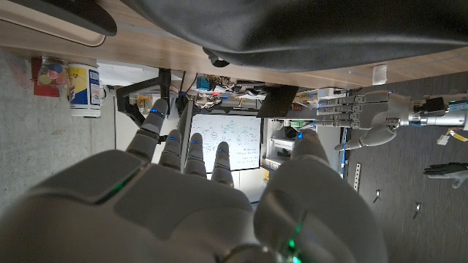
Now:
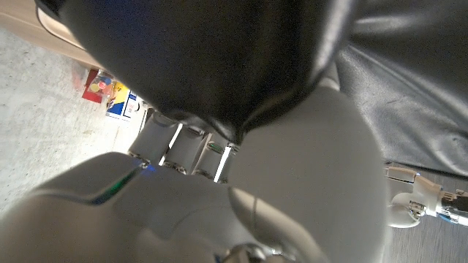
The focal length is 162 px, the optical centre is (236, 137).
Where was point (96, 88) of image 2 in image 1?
[47, 80]
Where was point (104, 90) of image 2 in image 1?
[59, 80]
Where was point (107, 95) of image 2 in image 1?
[63, 85]
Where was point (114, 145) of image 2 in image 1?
[92, 140]
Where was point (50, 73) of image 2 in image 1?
out of view
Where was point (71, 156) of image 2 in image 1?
[48, 161]
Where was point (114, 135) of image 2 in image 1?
[88, 129]
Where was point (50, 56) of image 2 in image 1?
out of view
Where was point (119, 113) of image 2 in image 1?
[85, 102]
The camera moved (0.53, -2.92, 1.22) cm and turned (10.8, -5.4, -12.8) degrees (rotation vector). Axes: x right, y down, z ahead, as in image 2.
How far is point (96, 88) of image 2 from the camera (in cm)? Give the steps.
In image 1: (47, 80)
Lens distortion: small
Without the rotation = (47, 80) rotated by (-10.8, 5.4, 12.8) degrees = (101, 83)
Shift in x = 101 - 96 = 5 px, too small to triangulate
Estimated depth ≈ 78.0 cm
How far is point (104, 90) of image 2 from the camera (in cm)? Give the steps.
In image 1: (59, 80)
Lens distortion: small
Without the rotation = (59, 80) rotated by (-10.8, 5.4, 12.8) degrees = (110, 85)
Shift in x = 110 - 104 = 6 px, too small to triangulate
Estimated depth ≈ 78.8 cm
